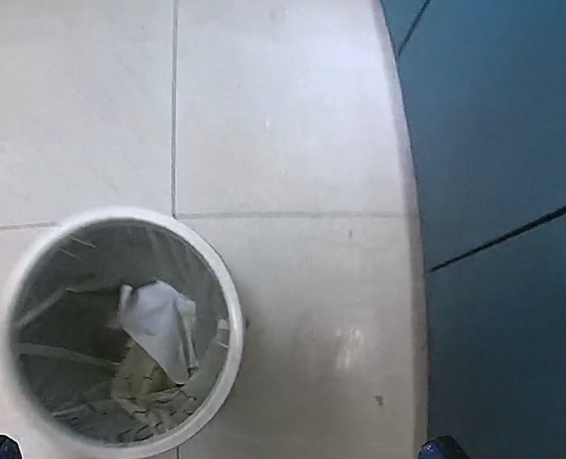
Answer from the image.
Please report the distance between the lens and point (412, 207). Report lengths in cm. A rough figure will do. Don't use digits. Seventy-seven centimetres.
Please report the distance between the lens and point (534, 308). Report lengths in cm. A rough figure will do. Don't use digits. Thirty-nine centimetres.
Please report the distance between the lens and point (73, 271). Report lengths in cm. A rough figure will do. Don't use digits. Fifty-one centimetres.
